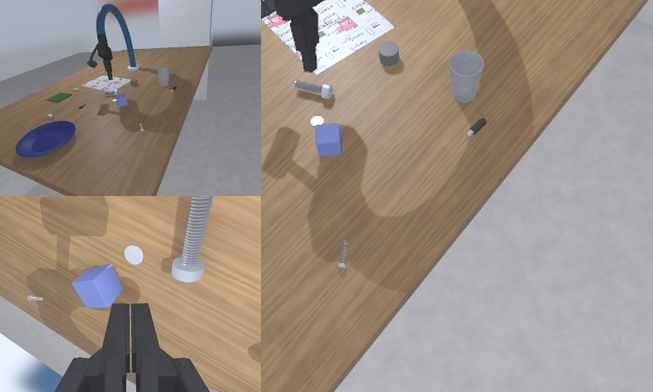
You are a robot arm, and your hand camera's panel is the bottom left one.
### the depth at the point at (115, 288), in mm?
241 millimetres

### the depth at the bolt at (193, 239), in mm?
150 millimetres

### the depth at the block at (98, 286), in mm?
213 millimetres

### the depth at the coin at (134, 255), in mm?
209 millimetres

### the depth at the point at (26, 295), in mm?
425 millimetres

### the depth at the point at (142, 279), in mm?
229 millimetres

